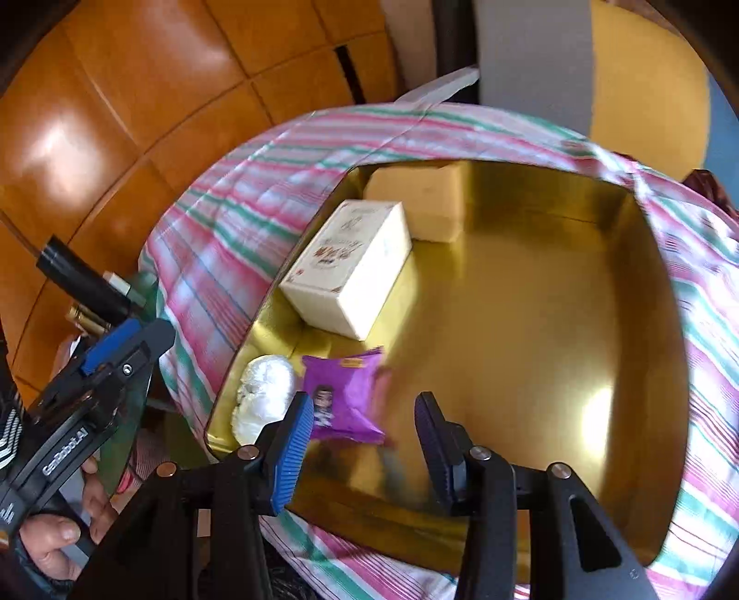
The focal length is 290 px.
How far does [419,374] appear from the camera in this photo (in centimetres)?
18.4

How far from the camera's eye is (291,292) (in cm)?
18.8

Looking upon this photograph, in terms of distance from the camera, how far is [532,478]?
0.065 metres

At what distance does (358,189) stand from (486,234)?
12.8 cm

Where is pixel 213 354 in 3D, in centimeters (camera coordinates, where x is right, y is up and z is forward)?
(-14.5, -3.1, 24.6)

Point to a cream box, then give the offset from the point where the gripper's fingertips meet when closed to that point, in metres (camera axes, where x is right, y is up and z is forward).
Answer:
[350, 267], offset (-0.009, 0.070, 0.045)

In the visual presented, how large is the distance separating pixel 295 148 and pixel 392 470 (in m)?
0.536

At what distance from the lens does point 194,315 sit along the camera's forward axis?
28.6 centimetres

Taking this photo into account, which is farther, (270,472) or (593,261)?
(593,261)

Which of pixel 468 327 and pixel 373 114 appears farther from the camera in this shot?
pixel 373 114

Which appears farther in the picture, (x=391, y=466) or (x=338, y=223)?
(x=338, y=223)

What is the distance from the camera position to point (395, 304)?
0.216 meters

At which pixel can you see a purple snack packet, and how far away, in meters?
[344, 396], 0.151 meters

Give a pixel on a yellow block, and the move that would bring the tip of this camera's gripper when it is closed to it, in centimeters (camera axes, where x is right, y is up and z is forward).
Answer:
(415, 203), offset (4.0, 12.9, 7.6)

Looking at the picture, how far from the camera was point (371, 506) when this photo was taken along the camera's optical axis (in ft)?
0.488

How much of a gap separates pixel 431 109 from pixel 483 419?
46.4cm

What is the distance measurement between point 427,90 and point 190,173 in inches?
26.37

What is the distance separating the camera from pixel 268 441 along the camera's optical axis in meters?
0.083

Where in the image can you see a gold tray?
(530,295)

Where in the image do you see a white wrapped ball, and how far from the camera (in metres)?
(265, 393), 0.165 metres

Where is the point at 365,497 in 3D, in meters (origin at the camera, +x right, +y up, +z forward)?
(0.001, -0.109, 0.152)

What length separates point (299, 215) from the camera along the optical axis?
32.1cm
